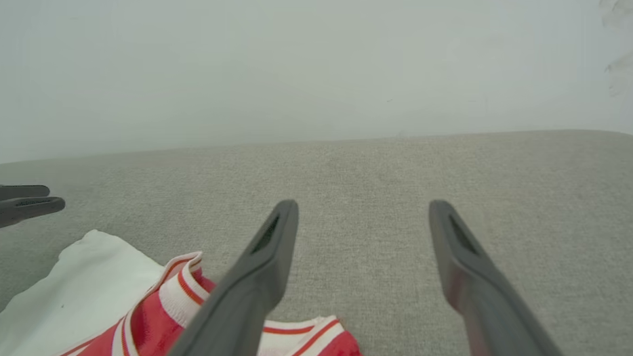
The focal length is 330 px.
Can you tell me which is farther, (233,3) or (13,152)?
(13,152)

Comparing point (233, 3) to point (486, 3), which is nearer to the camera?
point (486, 3)

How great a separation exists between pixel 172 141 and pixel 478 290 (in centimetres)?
68.2

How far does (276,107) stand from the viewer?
59.9 centimetres

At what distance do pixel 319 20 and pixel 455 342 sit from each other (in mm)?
469

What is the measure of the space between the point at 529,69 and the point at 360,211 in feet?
1.356

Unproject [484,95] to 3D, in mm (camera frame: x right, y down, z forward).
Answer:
(283, -141, 529)

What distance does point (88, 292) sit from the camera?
0.273 meters

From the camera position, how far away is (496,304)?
0.218 feet

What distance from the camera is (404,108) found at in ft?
1.850

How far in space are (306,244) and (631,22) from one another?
57.6 centimetres

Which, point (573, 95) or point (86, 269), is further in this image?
point (573, 95)

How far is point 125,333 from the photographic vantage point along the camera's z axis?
0.647ft

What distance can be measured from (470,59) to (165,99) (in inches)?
20.67

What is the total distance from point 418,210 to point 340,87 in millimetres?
332

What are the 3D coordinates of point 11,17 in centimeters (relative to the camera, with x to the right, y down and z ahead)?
(-49.5, -26.0, 57.5)

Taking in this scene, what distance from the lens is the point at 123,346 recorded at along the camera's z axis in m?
0.194

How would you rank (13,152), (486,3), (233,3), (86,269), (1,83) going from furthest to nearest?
(13,152) > (1,83) > (233,3) > (486,3) > (86,269)

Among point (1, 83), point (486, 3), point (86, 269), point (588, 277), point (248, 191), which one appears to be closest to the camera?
point (588, 277)

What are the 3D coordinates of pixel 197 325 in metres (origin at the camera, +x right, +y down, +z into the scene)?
(-0.024, 0.030, 0.068)

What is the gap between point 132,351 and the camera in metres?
0.190

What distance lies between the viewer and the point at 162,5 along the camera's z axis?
528 millimetres

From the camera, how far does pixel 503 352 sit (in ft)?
0.191
